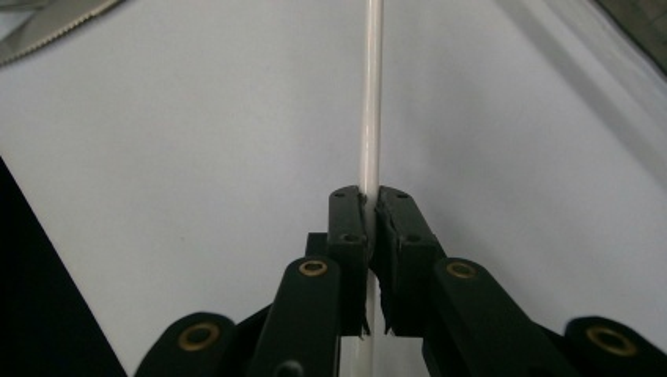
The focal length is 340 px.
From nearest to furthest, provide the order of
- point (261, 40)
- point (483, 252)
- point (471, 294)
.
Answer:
point (471, 294), point (483, 252), point (261, 40)

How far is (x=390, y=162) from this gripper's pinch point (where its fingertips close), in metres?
0.041

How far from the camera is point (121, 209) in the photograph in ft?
0.505

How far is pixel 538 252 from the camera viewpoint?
0.136 m

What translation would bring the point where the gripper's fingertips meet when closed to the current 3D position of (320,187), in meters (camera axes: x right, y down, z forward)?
(-0.014, -0.007, 0.035)

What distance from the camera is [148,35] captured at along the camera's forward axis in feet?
0.540

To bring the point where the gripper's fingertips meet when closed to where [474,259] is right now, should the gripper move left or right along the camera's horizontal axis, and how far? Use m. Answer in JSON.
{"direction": "right", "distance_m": 0.048}

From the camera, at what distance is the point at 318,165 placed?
14.9cm

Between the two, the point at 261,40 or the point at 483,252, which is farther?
the point at 261,40

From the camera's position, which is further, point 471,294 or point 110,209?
point 110,209

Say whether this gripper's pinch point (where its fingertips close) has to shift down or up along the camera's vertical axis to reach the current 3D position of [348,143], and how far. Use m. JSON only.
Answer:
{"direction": "up", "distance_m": 0.026}

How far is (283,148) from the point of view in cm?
15.1

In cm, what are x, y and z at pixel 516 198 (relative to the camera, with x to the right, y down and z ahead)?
(7.5, 0.4, 14.0)

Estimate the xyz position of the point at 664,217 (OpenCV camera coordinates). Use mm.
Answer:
(130, 11, 134)

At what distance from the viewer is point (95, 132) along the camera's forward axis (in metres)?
0.160

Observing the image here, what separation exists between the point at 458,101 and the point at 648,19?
0.246ft

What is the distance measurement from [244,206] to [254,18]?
90 millimetres

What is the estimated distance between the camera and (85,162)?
0.159 m

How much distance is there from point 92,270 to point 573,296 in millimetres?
202

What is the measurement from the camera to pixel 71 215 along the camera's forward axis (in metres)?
0.156

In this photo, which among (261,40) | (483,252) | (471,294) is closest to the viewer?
(471,294)

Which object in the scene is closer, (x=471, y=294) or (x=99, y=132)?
(x=471, y=294)

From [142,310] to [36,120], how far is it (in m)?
0.106

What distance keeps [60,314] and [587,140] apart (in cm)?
25.2

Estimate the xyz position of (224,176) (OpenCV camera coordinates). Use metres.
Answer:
(-0.048, -0.005, 0.152)

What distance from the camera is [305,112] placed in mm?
153

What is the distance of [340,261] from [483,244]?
8.8 centimetres
